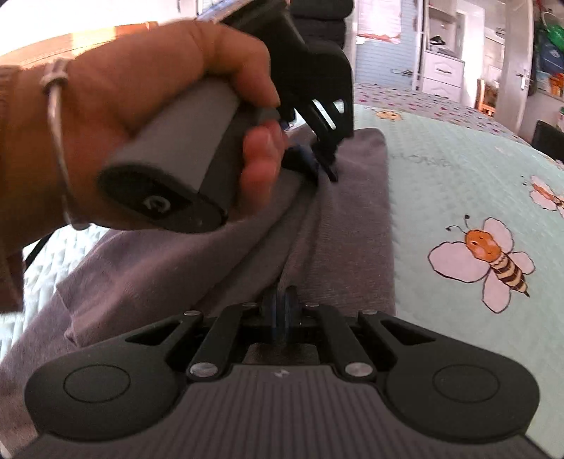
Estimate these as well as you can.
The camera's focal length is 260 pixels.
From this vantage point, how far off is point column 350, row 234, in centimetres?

Approx. 16.1 cm

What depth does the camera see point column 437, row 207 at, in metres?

Approx. 0.205 m

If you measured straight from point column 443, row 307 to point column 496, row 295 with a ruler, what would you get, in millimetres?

Approx. 44 mm

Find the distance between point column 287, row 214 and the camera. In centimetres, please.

Approx. 18.2 cm

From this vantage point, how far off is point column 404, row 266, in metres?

Approx. 0.153 m

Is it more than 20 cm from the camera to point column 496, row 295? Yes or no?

No

